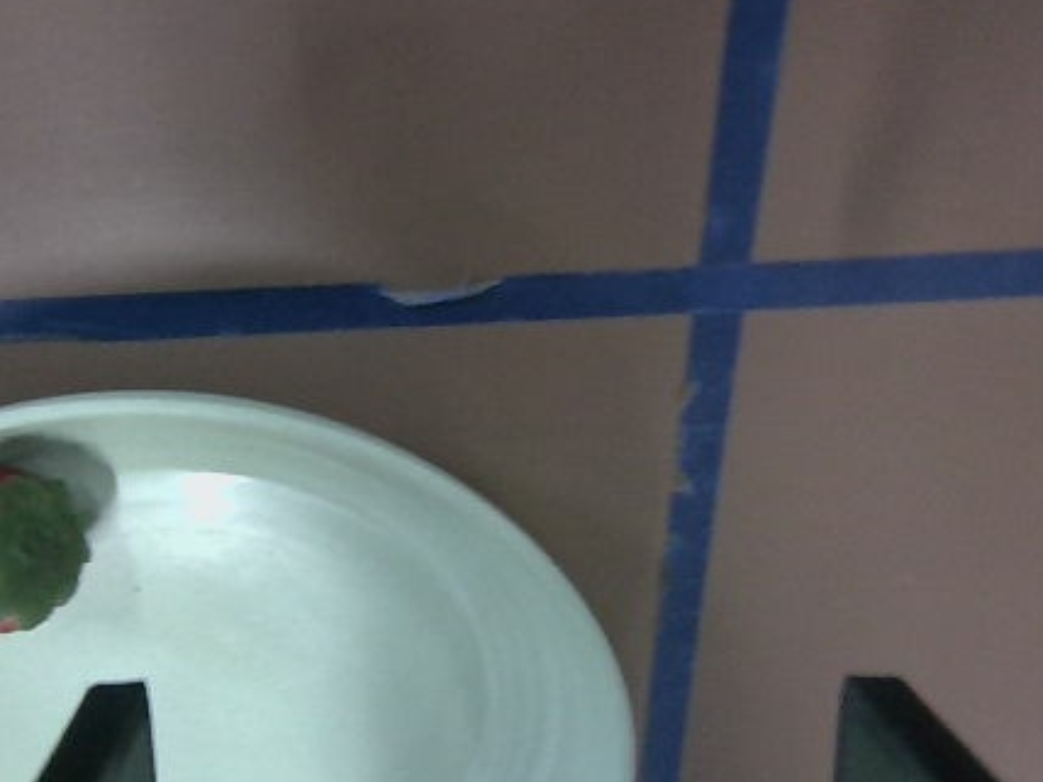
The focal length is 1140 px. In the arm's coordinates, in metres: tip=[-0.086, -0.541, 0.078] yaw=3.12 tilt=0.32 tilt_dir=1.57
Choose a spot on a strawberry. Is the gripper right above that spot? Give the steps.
Strawberry: at (3, 556)
Where the gripper would land: (474, 492)
Gap right in the picture ≈ -0.087 m
Gap up in the picture ≈ -0.009 m
Picture right, in the arm's axes = (cos(yaw), sin(yaw)) = (cos(3.12), sin(3.12)) = (-1.000, 0.022)
Picture up, in the arm's axes = (-sin(yaw), cos(yaw)) = (-0.022, -1.000)
Move = gap right × picture right + gap up × picture up = -0.087 × (-1.000, 0.022) + (-0.009) × (-0.022, -1.000) = (0.087, 0.007) m
New position = tip + move = (-0.086, -0.541) + (0.087, 0.007) = (0.001, -0.534) m
Distance to move = √(0.087² + 0.007²) = 0.087 m
Lined up (within 0.02 m)? 0.087 ≥ 0.02, so no
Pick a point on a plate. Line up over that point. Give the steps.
Plate: at (393, 727)
Where the gripper would land: (474, 492)
Gap right in the picture ≈ -0.017 m
Gap up in the picture ≈ -0.077 m
Picture right, in the arm's axes = (cos(yaw), sin(yaw)) = (cos(3.12), sin(3.12)) = (-1.000, 0.022)
Picture up, in the arm's axes = (-sin(yaw), cos(yaw)) = (-0.022, -1.000)
Move = gap right × picture right + gap up × picture up = -0.017 × (-1.000, 0.022) + (-0.077) × (-0.022, -1.000) = (0.019, 0.077) m
New position = tip + move = (-0.086, -0.541) + (0.019, 0.077) = (-0.067, -0.464) m
Distance to move = √(0.019² + 0.077²) = 0.079 m
Lined up already (within 0.02 m)? 0.079 ≥ 0.02, so no
